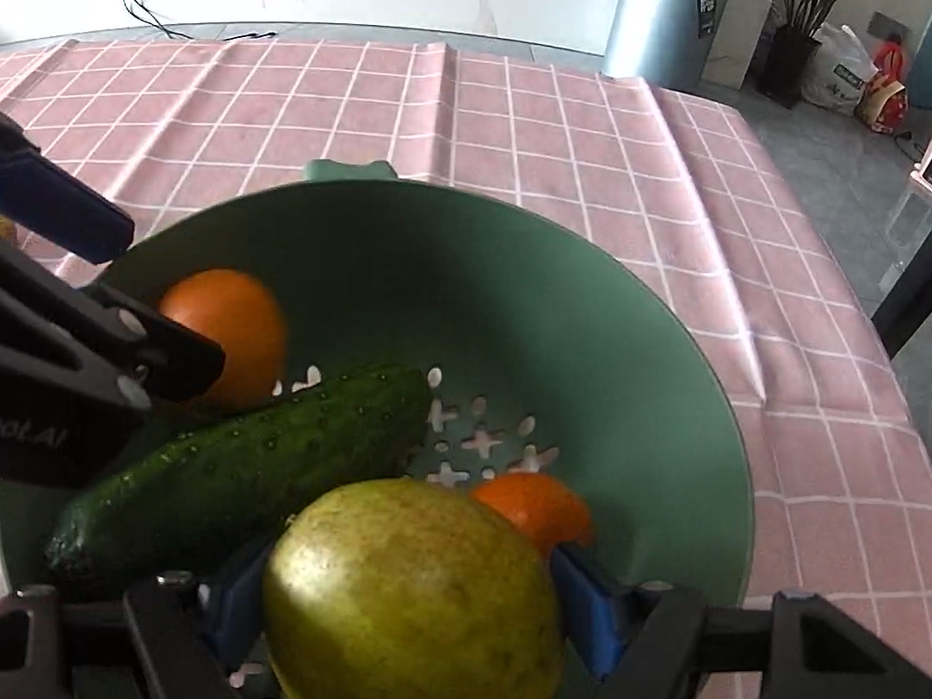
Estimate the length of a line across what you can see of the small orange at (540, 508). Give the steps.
Actual span ≈ 3.6 cm
Edges: (500, 475), (585, 545)
Span in the image = sqrt((585 - 500)^2 + (545 - 475)^2) = 110 px
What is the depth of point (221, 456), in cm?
16.8
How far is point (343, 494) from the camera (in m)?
0.124
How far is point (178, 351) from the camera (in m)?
0.142
